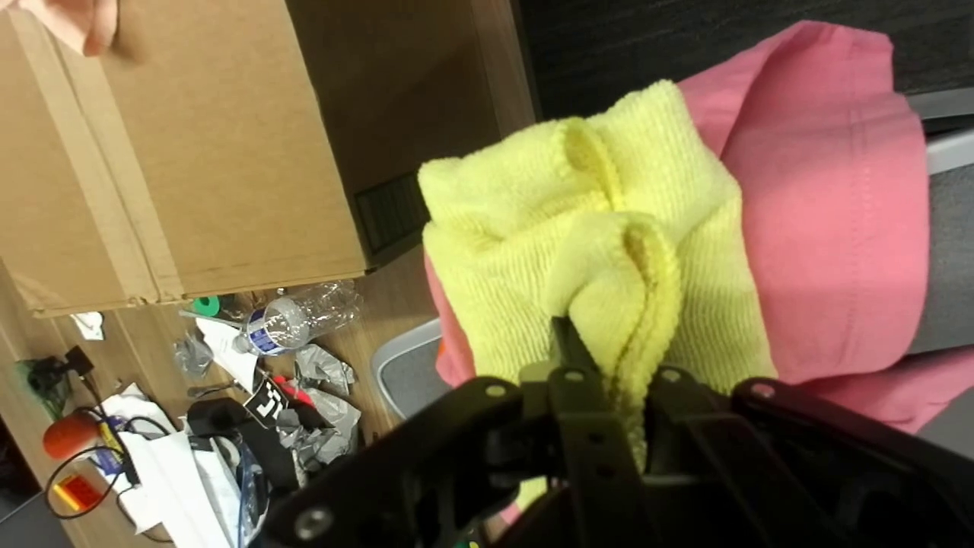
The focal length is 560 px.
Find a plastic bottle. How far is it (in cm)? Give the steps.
Position in the image: (306, 314)
Edges: (285, 295), (307, 342)
Apparent size = sqrt((307 - 285)**2 + (342 - 295)**2) = 52 px
Actual size ~ 6.6 cm
Distance from the camera = focal length * actual size / apparent size = 560 * 6.6 / 52 = 71.1 cm
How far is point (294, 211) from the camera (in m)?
0.33
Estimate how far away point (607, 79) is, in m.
1.19
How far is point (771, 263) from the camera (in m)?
0.16
